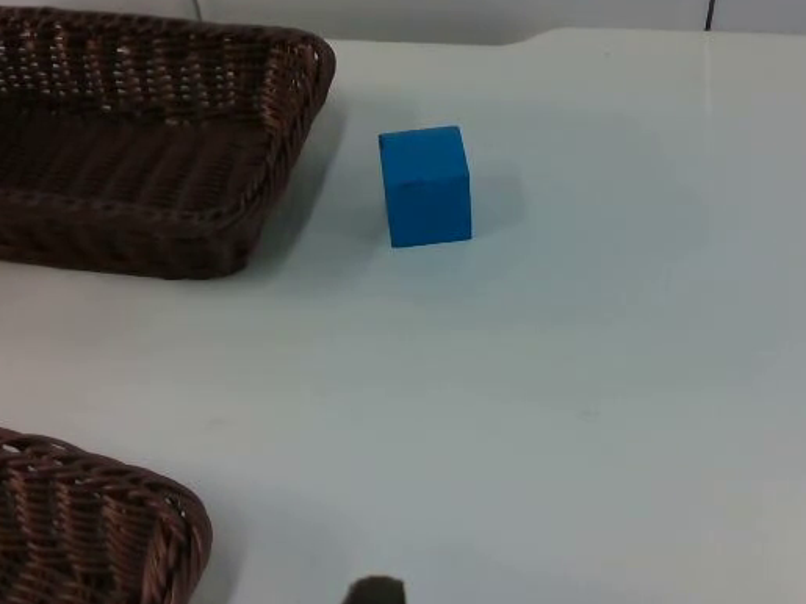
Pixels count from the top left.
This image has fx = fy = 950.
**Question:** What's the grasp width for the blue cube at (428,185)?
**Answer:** about 5.1cm

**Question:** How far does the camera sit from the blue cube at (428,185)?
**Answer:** about 54.8cm

